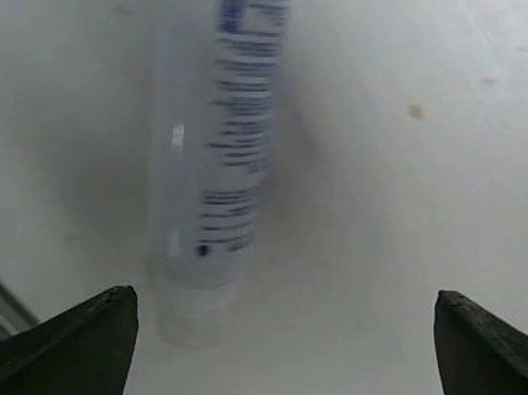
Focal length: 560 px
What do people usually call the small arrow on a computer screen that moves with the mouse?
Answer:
The cursor or pointer
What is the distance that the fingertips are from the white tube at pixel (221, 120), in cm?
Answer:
9.7
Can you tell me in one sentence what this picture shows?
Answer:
A blurry close-up shows a pale, translucent cylindrical object with dark blue printing lying on a light surface, with two dark gripper fingers at the lower corners.
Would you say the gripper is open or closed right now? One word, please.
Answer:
Open
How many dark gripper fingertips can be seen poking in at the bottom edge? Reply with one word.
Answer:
Two
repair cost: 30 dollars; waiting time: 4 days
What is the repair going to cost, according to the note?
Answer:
The repair will cost 30 dollars.
